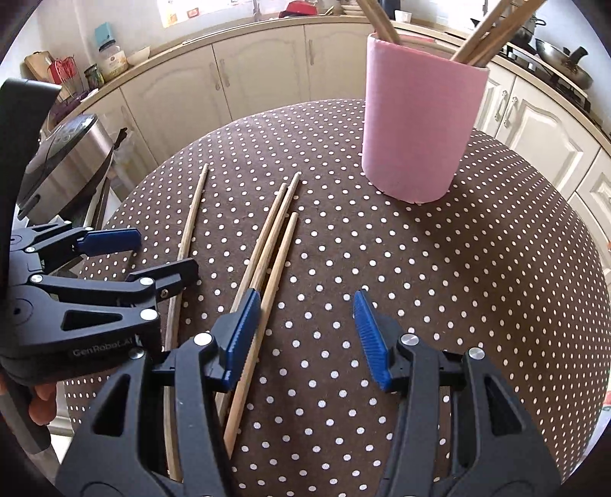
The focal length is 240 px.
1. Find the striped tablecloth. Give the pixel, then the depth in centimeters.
Striped tablecloth not found
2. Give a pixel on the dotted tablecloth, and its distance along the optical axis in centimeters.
x=438, y=287, 12 cm
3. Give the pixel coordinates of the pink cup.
x=416, y=126
